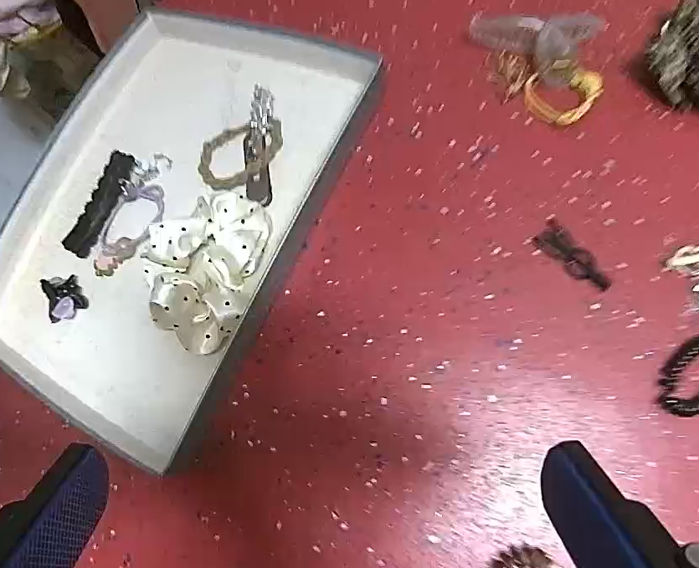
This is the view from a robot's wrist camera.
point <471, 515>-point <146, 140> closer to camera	point <471, 515>
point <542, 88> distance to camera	32.1 centimeters
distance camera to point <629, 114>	31.1 centimeters
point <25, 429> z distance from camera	29.4 centimeters
